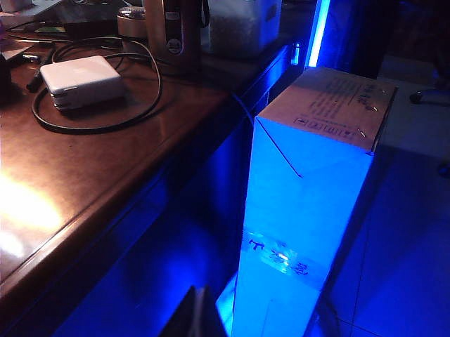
the tall blue-lit carton near (309, 182) offset from gripper (L/R): Right 8.7 centimeters.
forward TCP travel left to the tall blue-lit carton near (309, 182): 20.8 centimeters.
